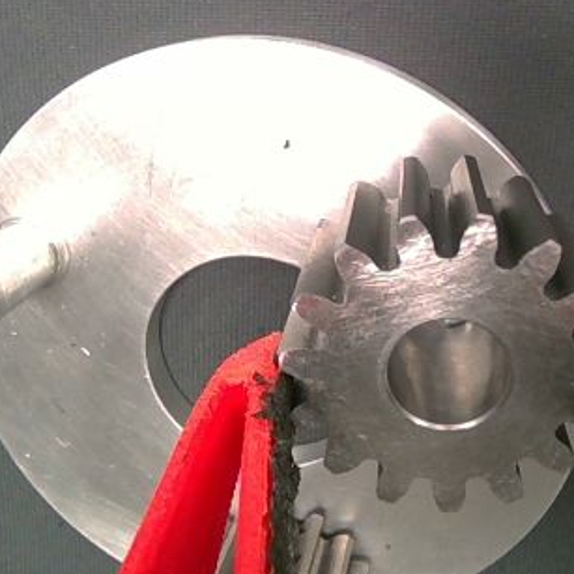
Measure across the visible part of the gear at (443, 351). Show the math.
Actual size ≈ 3.9 cm
Opposite edges: (348, 205), (519, 466)
Size in pixels = sqrt((519 - 348)^2 + (466 - 205)^2) = 312 px
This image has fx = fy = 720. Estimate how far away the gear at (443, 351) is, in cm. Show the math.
Distance from the camera = focal length * actual size / size in pixels = 720 * 3.9 / 312 = 9.0 cm
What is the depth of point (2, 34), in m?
0.143
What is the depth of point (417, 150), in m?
0.131
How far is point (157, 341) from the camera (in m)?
0.153
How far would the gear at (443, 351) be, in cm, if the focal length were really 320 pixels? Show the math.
Distance from the camera = focal length * actual size / size in pixels = 320 * 3.9 / 312 = 4.0 cm
